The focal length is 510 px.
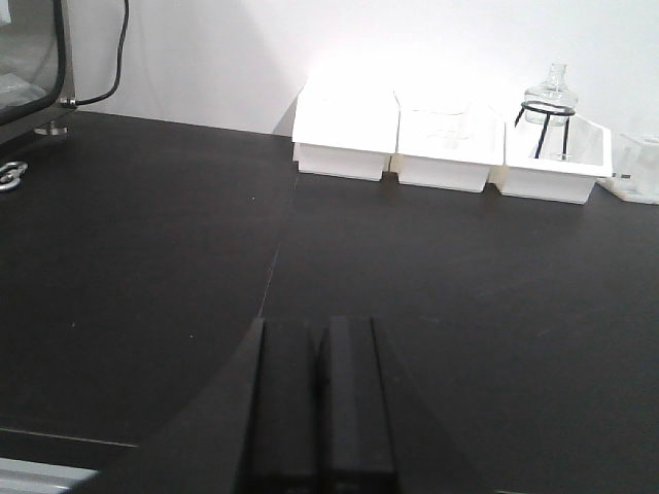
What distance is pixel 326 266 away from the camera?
526 millimetres

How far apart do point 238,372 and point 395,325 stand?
1.194ft

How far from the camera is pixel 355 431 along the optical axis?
0.078m

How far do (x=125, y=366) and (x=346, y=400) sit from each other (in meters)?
0.319

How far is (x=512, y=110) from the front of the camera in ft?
3.023

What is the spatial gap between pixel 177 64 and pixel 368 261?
599 mm

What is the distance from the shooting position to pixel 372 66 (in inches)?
36.10

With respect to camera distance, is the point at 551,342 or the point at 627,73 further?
the point at 627,73

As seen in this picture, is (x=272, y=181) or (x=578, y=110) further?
(x=578, y=110)

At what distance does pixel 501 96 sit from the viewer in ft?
3.044

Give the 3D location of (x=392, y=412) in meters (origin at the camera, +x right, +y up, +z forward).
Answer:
(0.013, -0.030, 0.083)

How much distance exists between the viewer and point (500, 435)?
341 mm

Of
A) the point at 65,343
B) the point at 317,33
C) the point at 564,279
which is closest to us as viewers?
the point at 65,343

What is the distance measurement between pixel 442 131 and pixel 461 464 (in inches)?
29.38

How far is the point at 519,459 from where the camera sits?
1.062 feet

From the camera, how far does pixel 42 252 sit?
0.495 m

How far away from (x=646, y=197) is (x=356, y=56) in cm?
53.5

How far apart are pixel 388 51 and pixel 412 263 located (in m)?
0.497

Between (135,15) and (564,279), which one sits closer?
(564,279)

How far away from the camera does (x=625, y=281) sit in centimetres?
56.5

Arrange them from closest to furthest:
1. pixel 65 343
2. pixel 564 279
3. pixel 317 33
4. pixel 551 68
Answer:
pixel 65 343
pixel 564 279
pixel 551 68
pixel 317 33

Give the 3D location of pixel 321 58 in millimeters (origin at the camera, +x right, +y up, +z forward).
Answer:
(12, 301, 915)

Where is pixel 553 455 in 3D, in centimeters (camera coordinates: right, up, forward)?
(15.4, -14.8, 33.0)
